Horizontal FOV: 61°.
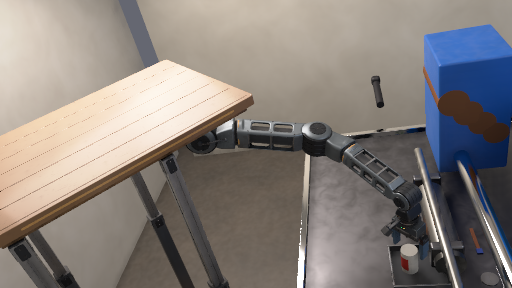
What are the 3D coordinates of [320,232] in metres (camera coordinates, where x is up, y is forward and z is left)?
(-0.353, 1.749, -0.257)

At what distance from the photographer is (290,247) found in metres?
2.87

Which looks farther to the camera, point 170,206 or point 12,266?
point 170,206

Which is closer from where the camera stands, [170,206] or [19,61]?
[19,61]

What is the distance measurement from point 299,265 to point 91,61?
2.10 m

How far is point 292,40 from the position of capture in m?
3.31

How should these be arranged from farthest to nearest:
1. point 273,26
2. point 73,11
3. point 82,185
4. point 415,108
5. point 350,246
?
point 415,108 > point 273,26 > point 73,11 > point 350,246 > point 82,185

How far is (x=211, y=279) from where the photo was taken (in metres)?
1.44

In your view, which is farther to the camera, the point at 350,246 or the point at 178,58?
the point at 178,58

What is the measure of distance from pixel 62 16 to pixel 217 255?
5.953ft

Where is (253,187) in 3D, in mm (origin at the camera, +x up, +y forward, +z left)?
(-345, 3480, 20)

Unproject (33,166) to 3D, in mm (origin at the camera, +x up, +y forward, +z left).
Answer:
(-62, 1205, 611)

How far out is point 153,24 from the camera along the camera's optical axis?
338.1 cm

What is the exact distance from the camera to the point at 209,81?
141.8 centimetres

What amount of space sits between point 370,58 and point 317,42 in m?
0.42

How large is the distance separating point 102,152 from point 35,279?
0.35 m

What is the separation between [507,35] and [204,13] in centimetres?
217.0

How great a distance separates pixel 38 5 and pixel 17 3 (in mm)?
167

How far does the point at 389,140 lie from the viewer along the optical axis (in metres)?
2.15

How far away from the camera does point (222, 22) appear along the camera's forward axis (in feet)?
10.83

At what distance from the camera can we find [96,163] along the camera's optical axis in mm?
1140

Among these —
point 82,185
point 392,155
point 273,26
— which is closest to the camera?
point 82,185

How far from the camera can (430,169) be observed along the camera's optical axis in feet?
6.27
